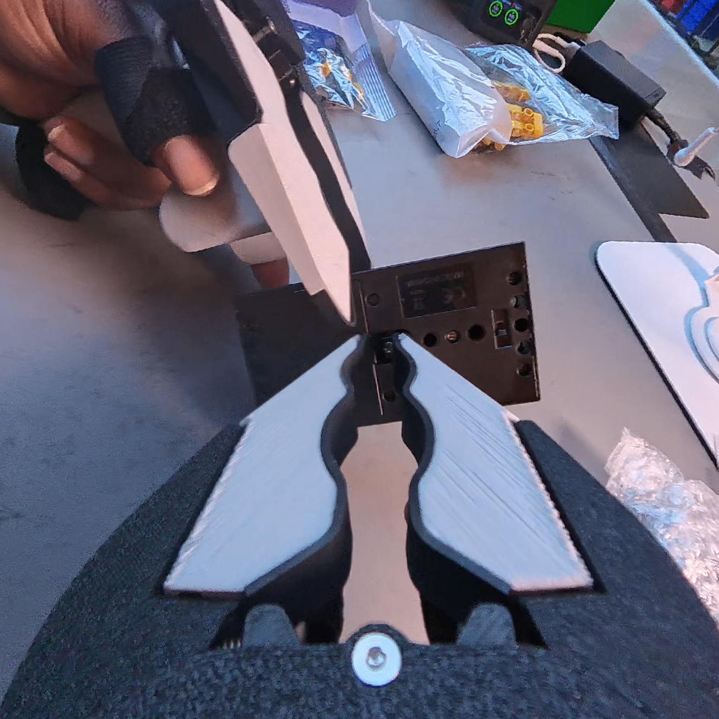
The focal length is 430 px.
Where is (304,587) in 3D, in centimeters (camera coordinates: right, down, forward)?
(-0.9, 3.7, 6.7)

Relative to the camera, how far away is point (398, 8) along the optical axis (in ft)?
1.446

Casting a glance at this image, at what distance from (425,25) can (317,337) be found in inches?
17.02

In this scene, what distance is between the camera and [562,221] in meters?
0.340

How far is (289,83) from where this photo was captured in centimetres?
18.2

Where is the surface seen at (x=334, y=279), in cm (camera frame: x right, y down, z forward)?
(-0.8, -2.6, 14.4)

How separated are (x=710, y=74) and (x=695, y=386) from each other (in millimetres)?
4618

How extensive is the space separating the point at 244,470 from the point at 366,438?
0.383ft

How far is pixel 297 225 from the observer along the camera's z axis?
0.137 metres

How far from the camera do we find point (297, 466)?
0.275 ft

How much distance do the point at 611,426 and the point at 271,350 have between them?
0.666 feet

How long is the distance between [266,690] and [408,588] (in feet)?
0.444

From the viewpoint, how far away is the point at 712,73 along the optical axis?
3.410 metres

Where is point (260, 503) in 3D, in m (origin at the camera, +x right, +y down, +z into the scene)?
(-0.018, 0.026, 0.076)

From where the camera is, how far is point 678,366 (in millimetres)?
284

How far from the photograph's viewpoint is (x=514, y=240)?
30.8 centimetres

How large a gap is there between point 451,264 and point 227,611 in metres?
0.120

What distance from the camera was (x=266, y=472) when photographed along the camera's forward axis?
0.272 ft
